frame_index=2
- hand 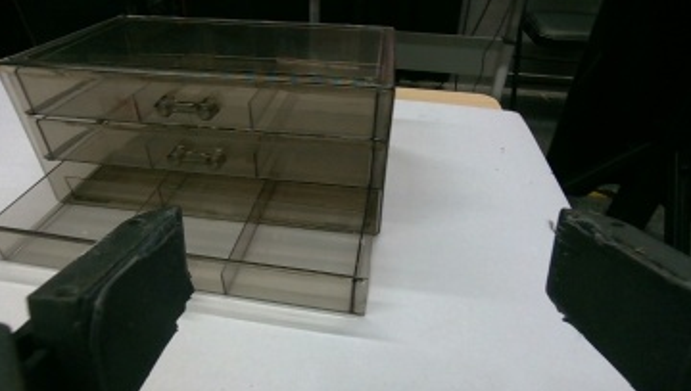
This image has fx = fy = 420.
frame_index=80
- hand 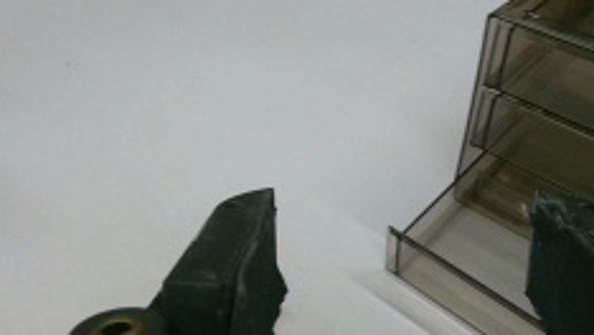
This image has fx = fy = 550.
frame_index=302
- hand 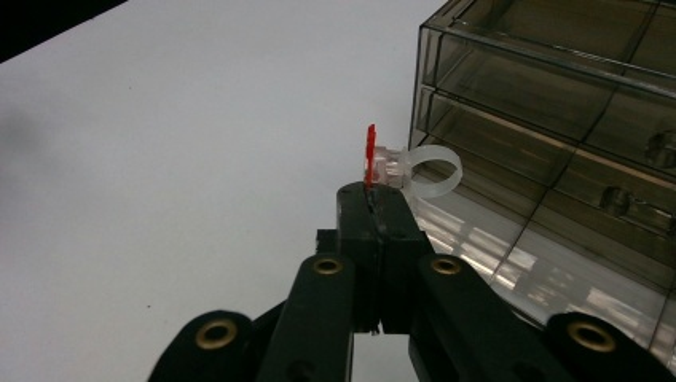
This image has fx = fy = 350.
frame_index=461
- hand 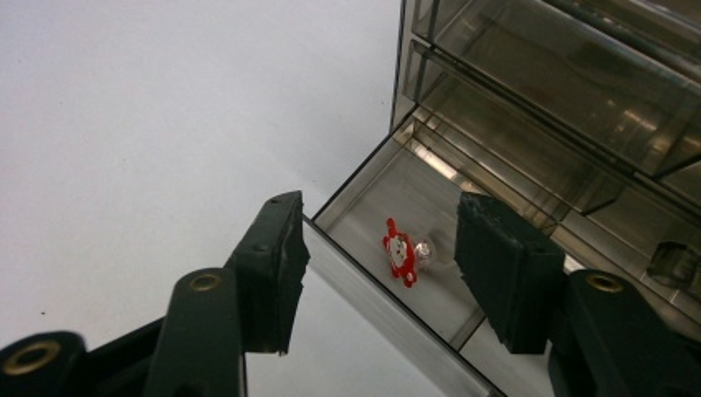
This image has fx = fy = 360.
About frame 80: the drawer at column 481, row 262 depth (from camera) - 9.8 inches
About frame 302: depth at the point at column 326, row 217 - 8.8 inches
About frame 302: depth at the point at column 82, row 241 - 9.1 inches
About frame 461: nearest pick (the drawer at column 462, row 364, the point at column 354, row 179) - The drawer at column 462, row 364
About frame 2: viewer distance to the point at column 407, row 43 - 47.8 inches
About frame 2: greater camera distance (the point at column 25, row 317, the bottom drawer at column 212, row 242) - The bottom drawer at column 212, row 242
